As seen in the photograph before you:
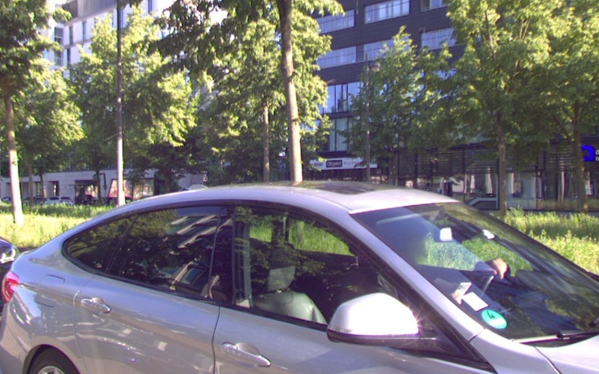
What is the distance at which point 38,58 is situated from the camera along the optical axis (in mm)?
15074

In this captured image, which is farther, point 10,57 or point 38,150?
point 38,150

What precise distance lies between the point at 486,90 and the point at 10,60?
46.8 feet

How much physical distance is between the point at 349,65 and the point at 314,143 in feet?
50.7

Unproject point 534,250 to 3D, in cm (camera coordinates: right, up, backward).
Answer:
(113, -30, -293)

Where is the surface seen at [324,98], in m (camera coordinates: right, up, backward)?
(1.15, 4.11, -27.83)

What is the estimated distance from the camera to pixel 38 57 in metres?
15.1

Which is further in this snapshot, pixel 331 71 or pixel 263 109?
pixel 331 71

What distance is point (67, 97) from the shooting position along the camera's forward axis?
101 ft

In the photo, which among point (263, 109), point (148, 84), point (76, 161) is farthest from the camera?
point (76, 161)

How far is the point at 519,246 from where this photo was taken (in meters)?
2.94

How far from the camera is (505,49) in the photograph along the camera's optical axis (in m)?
18.1

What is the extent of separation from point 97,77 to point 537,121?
21.6 metres

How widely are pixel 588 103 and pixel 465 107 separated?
1129cm

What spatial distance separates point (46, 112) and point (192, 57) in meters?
28.1

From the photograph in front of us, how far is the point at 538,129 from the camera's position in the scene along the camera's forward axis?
2847 centimetres

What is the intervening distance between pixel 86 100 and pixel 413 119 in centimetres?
1839

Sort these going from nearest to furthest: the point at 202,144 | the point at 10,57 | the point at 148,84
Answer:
the point at 10,57 → the point at 148,84 → the point at 202,144

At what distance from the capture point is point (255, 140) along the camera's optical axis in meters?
37.9

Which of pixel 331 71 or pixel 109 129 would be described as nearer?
pixel 109 129

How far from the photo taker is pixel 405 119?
32.9m

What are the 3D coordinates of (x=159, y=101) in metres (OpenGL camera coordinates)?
(-7.25, 4.30, -29.41)

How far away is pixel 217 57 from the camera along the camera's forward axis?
35.9 ft
